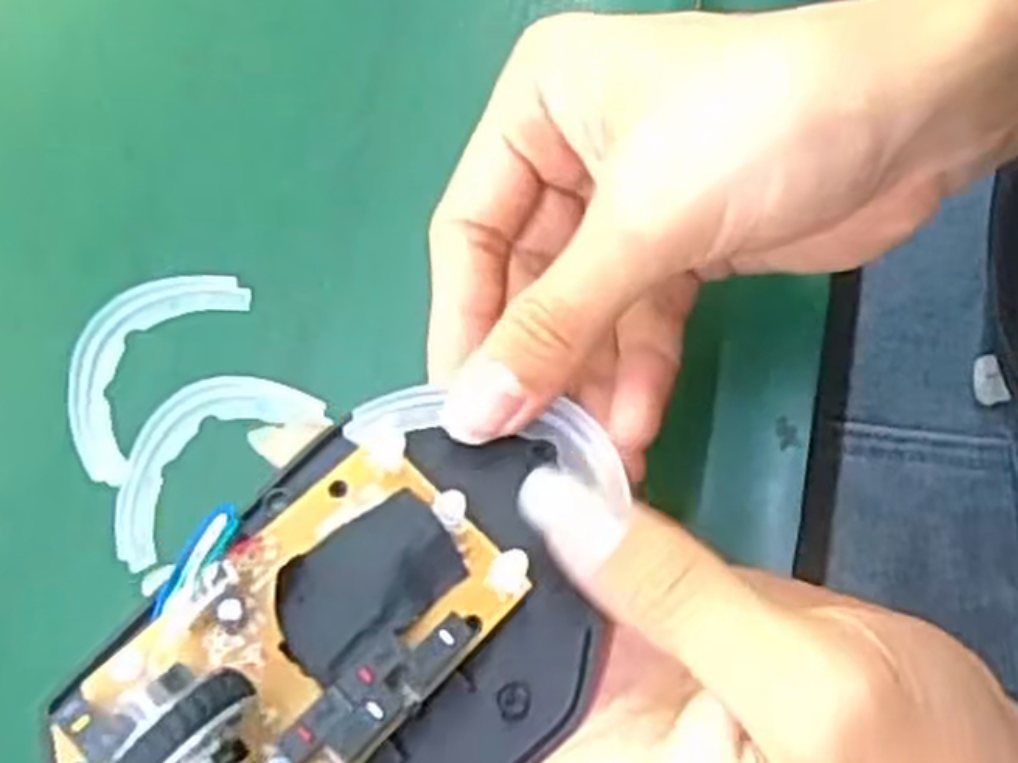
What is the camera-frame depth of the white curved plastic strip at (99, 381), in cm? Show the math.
Edge pixels: (236, 278), (88, 477)
Real size across the view ≈ 7.0 cm
Size in pixels = sqrt((236 - 88)^2 + (477 - 278)^2) = 248 px
Focal length ≈ 1140 px
Distance from the camera = focal length * real size / size in pixels = 1140 * 7.0 / 248 = 32.2 cm
